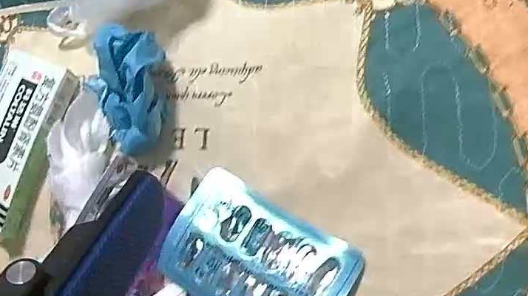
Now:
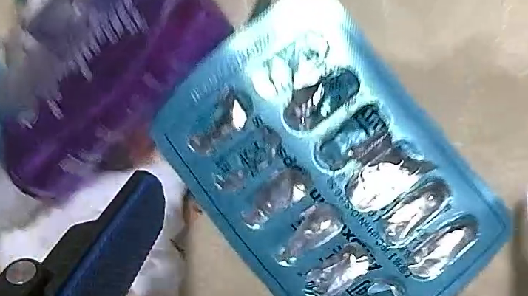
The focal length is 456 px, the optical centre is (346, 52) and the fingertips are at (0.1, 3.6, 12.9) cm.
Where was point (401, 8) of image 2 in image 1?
[262, 164]
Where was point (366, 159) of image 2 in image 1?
[267, 246]
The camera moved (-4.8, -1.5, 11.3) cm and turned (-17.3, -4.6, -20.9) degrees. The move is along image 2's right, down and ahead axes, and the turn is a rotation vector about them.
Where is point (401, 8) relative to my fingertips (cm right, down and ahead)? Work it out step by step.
Match in image 1: (262, 164)
Lens distortion: small
With the camera's turn undone = (262, 164) rotated by (17.3, 4.6, 20.9) degrees = (291, -3)
Disparity in x = 291 - 401 = -110 px
Pixels from centre = 291 - 346 = -55 px
Depth = (focal length * move right - pixels from centre * move ahead) / disparity = (456 * (-4.8) - (-55) * 11.3) / (-110) = (-2188.8 - (-621.5)) / (-110) = -1567.3 / (-110) = 14.2 cm
Right of the camera = (x - centre x) * depth / focal length = (401 - 346) * 14.2 / 456 = 1.7 cm
Down from the camera = (y - centre y) * depth / focal length = (8 - 52) * 14.2 / 456 = -1.4 cm
From the fingertips = (right, down, depth) - fingertips = (1.7, -1.4, 14.2) - (0.1, 3.6, 12.9) = (1.6, -5.0, 1.3) cm
Is that point where the fingertips would close? no
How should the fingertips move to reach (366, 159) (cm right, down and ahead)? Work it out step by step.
Match in image 1: (267, 246)
Lens distortion: too large to triangulate
Depth by eye ~ 12.0 cm
Right of the camera = (x - centre x) * depth / focal length = (366 - 346) * 12.0 / 456 = 0.5 cm
Down from the camera = (y - centre y) * depth / focal length = (159 - 52) * 12.0 / 456 = 2.8 cm
From the fingertips = (right, down, depth) - fingertips = (0.5, 2.8, 12.0) - (0.1, 3.6, 12.9) = (0.4, -0.8, -0.9) cm
Is that point where the fingertips would close? yes
